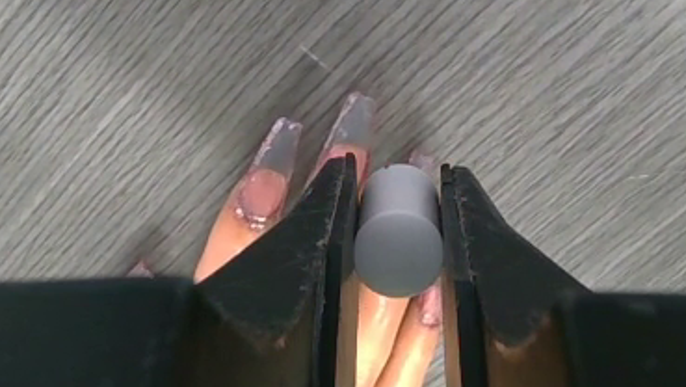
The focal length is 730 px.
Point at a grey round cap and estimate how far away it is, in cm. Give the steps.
Position in the image: (398, 242)
Opposite edges: (398, 164), (398, 296)
Size in the image = 296 - 164 = 132 px
Real size ~ 2.5 cm
Depth = focal length * real size / size in the image = 730 * 2.5 / 132 = 13.8 cm
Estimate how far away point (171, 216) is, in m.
0.187
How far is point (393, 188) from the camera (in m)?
0.133
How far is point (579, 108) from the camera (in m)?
0.174
